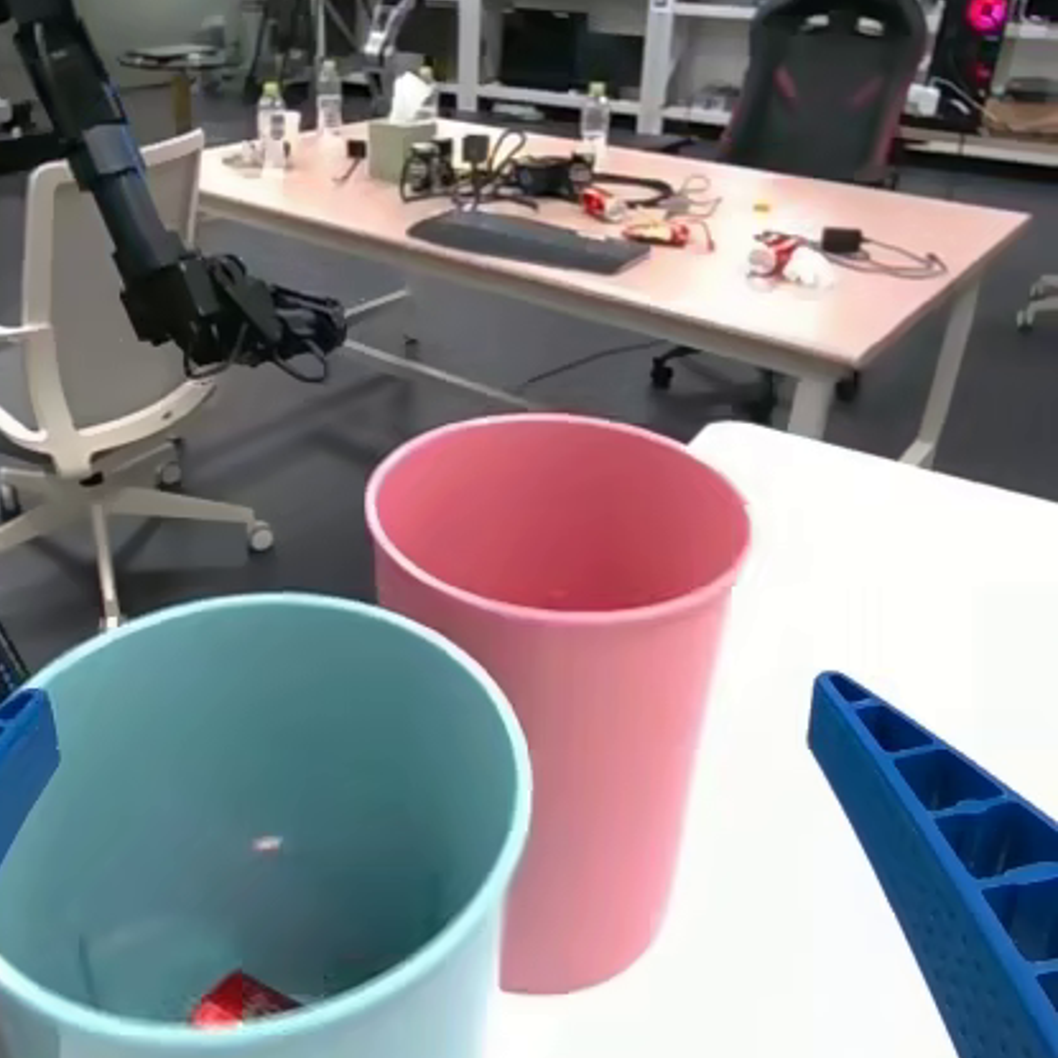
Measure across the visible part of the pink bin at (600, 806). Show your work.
Physical size ≈ 26.5 cm
Edges: (542, 416), (624, 970)
Size in pixels = sqrt((624 - 542)^2 + (970 - 416)^2) = 560 px
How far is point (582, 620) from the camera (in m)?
0.353
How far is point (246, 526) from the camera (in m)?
2.275
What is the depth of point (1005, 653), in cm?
68.3
